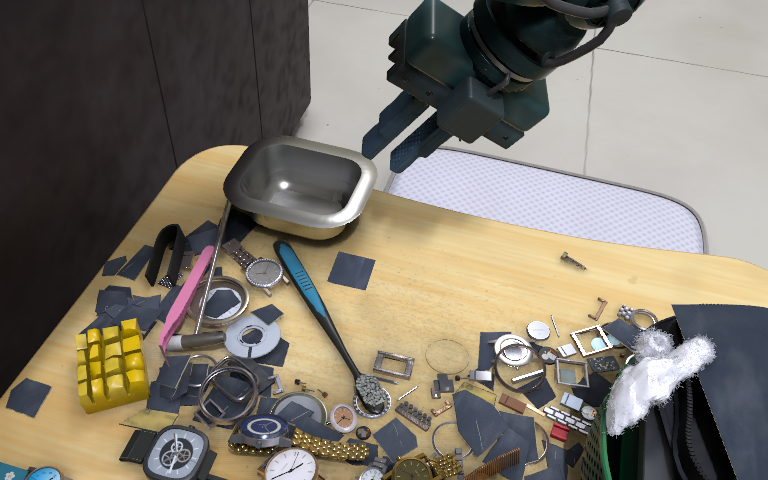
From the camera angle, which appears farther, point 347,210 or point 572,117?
point 572,117

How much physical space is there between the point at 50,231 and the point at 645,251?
532 mm

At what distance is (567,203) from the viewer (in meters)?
1.03

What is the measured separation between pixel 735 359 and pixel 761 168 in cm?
88.2

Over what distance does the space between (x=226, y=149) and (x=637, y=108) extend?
863 mm

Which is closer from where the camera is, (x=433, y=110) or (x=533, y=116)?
(x=533, y=116)

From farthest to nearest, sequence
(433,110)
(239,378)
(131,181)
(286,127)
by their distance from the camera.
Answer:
(433,110) > (286,127) > (131,181) > (239,378)

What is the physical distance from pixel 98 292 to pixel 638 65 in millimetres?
1172

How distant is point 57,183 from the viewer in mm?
595

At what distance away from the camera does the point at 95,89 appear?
61.5 centimetres

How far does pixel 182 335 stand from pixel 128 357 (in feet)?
0.15

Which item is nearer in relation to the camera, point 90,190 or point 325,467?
point 325,467

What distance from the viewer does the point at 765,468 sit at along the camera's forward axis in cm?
40.4

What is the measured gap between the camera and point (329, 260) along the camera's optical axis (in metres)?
0.64

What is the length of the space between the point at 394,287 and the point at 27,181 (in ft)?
1.01

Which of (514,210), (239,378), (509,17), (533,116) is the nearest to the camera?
(509,17)

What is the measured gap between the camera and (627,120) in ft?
4.19

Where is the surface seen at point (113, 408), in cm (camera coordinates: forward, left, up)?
(52.3, 20.0, -12.4)

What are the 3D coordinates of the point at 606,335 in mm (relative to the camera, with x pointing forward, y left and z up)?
(593, -186, -80)

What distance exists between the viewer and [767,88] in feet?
4.51

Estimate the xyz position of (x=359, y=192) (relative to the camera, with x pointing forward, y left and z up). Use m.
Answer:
(0.633, 0.022, 0.042)

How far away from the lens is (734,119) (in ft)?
4.25

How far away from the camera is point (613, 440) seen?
1.715ft
